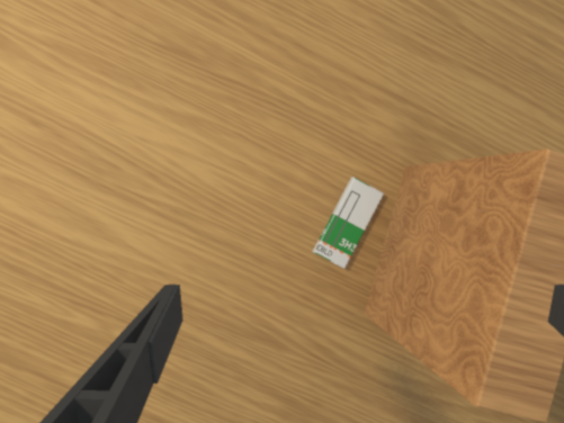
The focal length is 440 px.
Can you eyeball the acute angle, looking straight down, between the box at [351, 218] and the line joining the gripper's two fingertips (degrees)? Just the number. 61
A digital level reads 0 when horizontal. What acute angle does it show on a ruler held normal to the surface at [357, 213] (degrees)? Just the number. 90
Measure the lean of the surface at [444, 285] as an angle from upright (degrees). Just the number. 0
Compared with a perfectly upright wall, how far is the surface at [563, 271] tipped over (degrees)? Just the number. 90
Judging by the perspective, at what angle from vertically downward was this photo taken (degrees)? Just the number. 9
